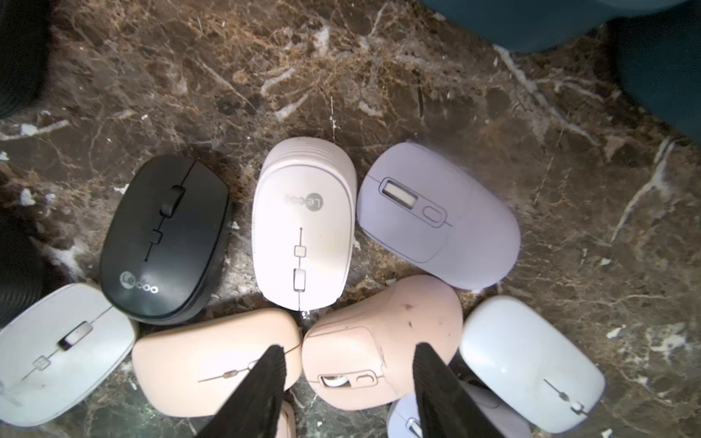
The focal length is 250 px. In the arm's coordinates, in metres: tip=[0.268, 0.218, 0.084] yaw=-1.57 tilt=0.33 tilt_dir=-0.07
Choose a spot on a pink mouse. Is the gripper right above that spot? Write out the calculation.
Pink mouse: pixel (382, 325)
Spot straight below the gripper: (347, 278)
Offset right in the image: about 0.020 m
Offset up in the image: about -0.015 m
Image right, in the arm's axes = (cos(yaw), sin(yaw)) = (cos(-1.57), sin(-1.57)) = (0.001, -1.000)
Image up, in the arm's axes = (-sin(yaw), cos(yaw)) = (1.000, 0.001)
Move = offset right * image right + offset up * image up = 0.020 * (0.001, -1.000) + (-0.015) * (1.000, 0.001) = (-0.015, -0.020) m
Target = tip + move = (0.268, 0.218) + (-0.015, -0.020) = (0.253, 0.198) m
Distance to move = sqrt((-0.015)^2 + (-0.020)^2) = 0.025 m
Lined up (within 0.02 m)? 0.025 >= 0.02, so no
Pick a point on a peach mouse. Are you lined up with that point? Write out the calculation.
Peach mouse: pixel (212, 360)
Spot straight below the gripper: (347, 278)
Offset right in the image: about -0.085 m
Offset up in the image: about -0.042 m
Image right, in the arm's axes = (cos(yaw), sin(yaw)) = (cos(-1.57), sin(-1.57)) = (0.001, -1.000)
Image up, in the arm's axes = (-sin(yaw), cos(yaw)) = (1.000, 0.001)
Move = offset right * image right + offset up * image up = -0.085 * (0.001, -1.000) + (-0.042) * (1.000, 0.001) = (-0.042, 0.085) m
Target = tip + move = (0.268, 0.218) + (-0.042, 0.085) = (0.226, 0.303) m
Distance to move = sqrt((-0.042)^2 + 0.085^2) = 0.095 m
Lined up (within 0.02 m)? 0.095 >= 0.02, so no
